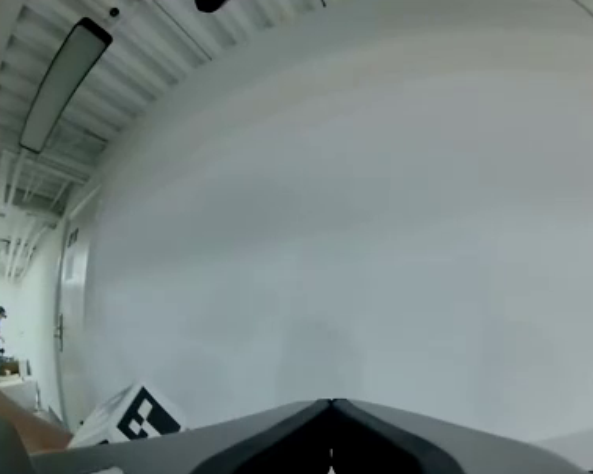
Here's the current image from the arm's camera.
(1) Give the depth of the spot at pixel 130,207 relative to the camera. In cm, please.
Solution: 120.3 cm
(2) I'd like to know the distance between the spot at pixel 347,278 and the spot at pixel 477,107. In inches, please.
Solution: 24.4 in
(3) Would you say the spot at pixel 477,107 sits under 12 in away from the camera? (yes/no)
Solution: no
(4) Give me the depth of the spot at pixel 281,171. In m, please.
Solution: 0.757 m
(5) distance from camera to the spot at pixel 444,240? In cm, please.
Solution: 47.9 cm
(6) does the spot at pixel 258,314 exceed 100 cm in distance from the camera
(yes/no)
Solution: no
